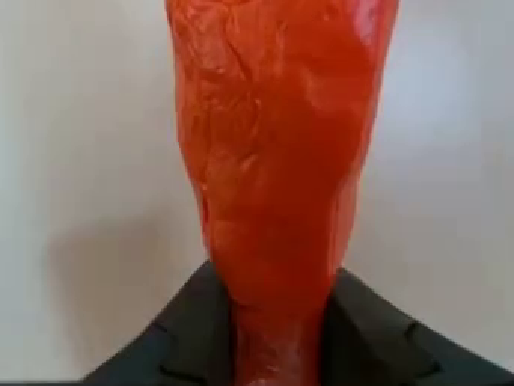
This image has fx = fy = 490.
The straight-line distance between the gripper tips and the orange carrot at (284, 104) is 5.4cm.
